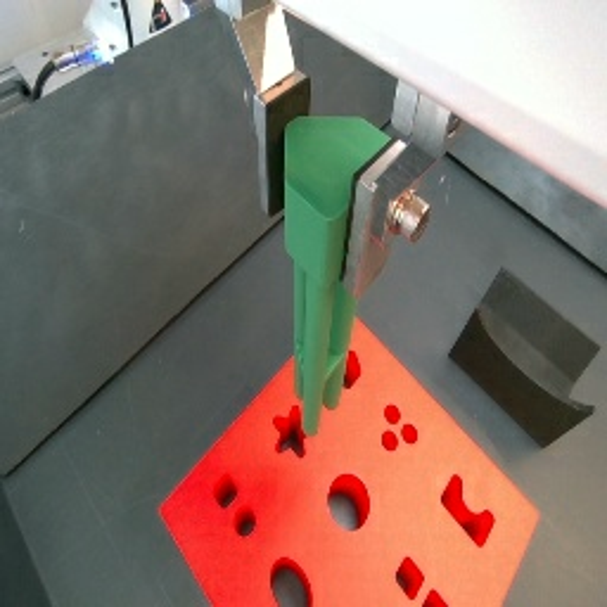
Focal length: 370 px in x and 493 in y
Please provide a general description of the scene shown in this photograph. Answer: A gripper with two metal fingers holds a green object with long, slender prongs above a red board containing holes of various shapes. The board lies on a dark grey surface bordered by grey panels. A dark block with a curved recess rests to the right of the board.
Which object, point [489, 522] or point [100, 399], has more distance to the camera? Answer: point [100, 399]
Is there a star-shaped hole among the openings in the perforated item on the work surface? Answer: Yes
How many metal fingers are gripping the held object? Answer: Two fingers
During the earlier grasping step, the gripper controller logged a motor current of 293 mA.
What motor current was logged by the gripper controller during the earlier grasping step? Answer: 293 mA
